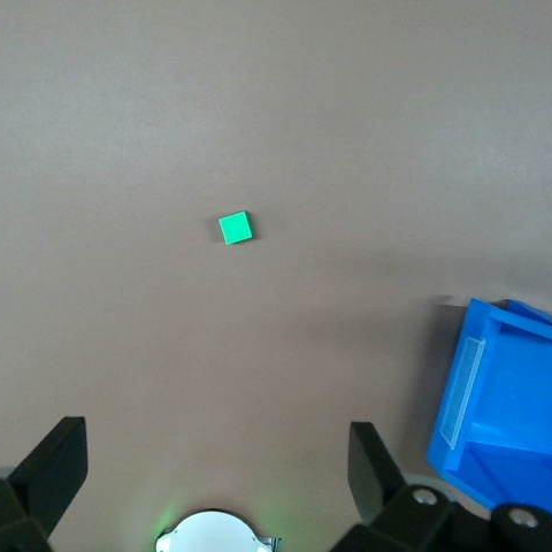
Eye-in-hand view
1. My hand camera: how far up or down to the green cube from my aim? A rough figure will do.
up by 98 mm
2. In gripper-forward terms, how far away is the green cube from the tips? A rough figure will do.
around 423 mm
